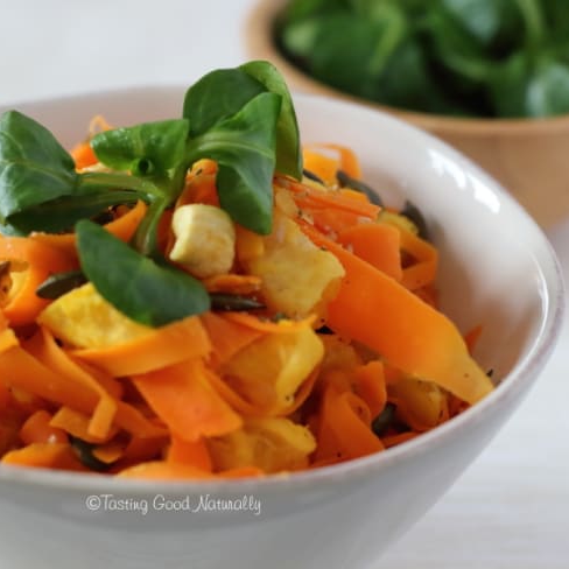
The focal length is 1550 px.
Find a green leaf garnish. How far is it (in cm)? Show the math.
Position in the image: (147, 176)
Edges: (2, 232), (296, 130)
Span in the image = √((296 - 2)² + (232 - 130)²) = 311 px
Actual span ≈ 6.2 cm
Distance from the camera = focal length × actual span / span in the image = 1550 × 6.2 / 311 = 30.9 cm
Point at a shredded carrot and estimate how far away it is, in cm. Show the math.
Position in the image: (401, 327)
Edges: (301, 226), (485, 394)
Span in the image = √((485 - 301)² + (394 - 226)²) = 249 px
Actual span ≈ 5.1 cm
Distance from the camera = focal length × actual span / span in the image = 1550 × 5.1 / 249 = 31.7 cm
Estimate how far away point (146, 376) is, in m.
0.29
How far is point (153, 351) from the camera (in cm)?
28.8
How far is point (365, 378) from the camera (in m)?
0.32
